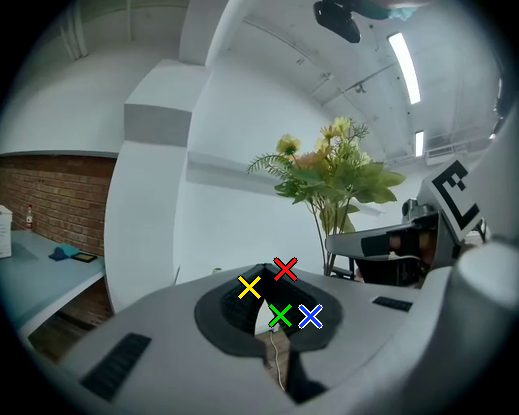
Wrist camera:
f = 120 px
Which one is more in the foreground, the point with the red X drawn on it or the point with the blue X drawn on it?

The point with the blue X drawn on it, I think.

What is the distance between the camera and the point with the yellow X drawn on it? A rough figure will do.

Close to 6 centimeters.

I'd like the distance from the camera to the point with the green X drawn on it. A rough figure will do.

I'd estimate 6 centimeters.

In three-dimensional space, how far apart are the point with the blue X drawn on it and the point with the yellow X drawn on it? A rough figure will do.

That's roughly 4 centimeters.

